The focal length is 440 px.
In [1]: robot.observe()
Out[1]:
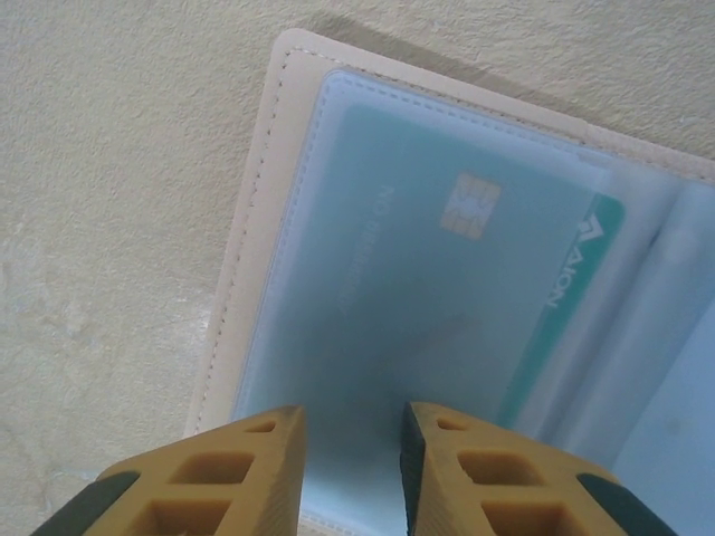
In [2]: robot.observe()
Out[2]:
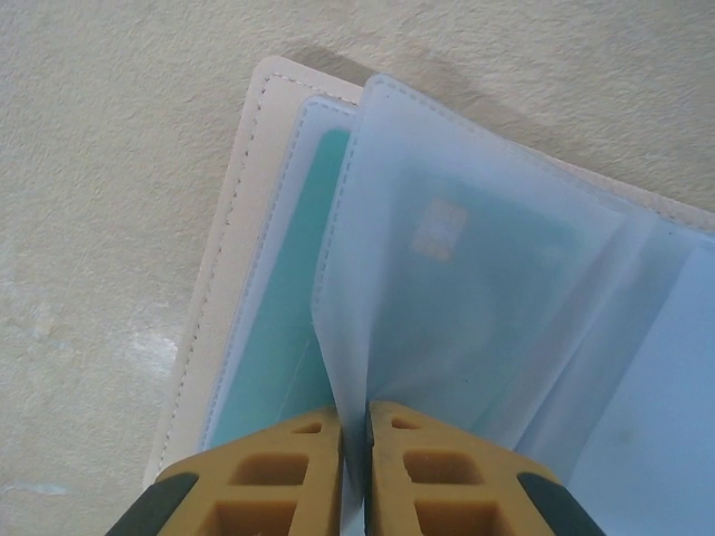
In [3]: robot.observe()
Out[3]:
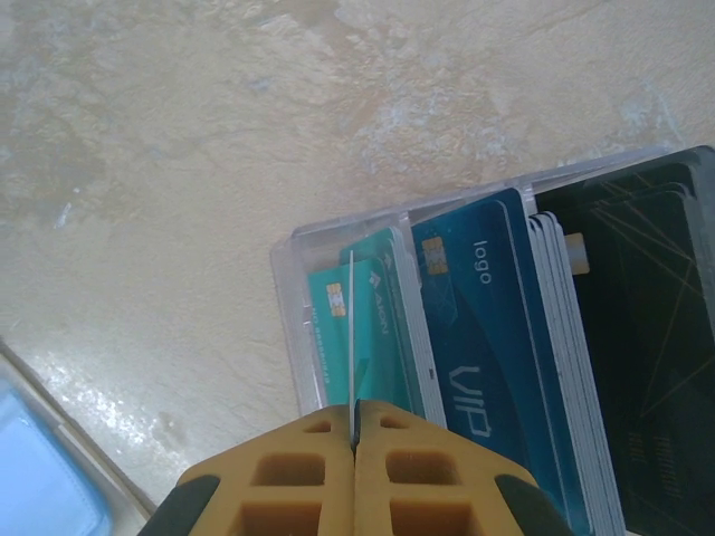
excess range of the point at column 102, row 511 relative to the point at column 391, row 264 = 56 mm.
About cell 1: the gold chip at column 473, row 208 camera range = 86 mm.
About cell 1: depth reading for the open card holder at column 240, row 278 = 101 mm.
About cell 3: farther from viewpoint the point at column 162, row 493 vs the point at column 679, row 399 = The point at column 162, row 493.
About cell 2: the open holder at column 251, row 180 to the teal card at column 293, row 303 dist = 28 mm.
